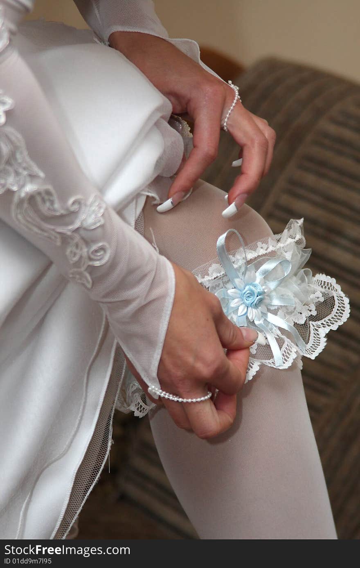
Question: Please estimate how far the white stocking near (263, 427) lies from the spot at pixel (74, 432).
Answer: 12.8 cm

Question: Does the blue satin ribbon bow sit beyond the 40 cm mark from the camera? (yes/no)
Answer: Yes

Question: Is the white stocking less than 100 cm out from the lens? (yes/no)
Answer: Yes

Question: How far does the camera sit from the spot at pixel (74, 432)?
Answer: 60.3 cm

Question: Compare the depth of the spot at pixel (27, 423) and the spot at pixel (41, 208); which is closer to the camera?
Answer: The spot at pixel (41, 208)

